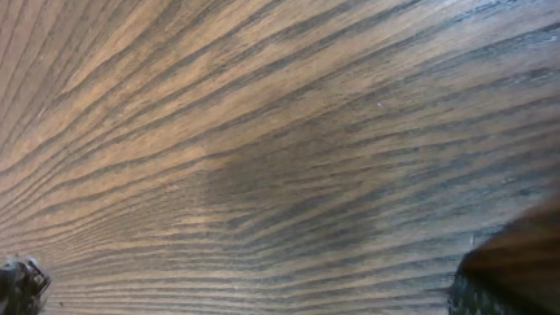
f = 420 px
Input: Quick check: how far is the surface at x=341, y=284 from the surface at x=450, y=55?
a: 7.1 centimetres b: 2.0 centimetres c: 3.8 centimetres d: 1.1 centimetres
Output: a
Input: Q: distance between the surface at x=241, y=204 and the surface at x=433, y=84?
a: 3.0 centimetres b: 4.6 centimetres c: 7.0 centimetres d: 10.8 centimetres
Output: c
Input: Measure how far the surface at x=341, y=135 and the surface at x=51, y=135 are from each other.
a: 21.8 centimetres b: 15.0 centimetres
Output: b
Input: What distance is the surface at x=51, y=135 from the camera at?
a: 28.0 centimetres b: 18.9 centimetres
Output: b
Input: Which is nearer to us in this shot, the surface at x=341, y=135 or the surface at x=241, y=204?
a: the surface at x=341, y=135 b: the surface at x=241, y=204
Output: a
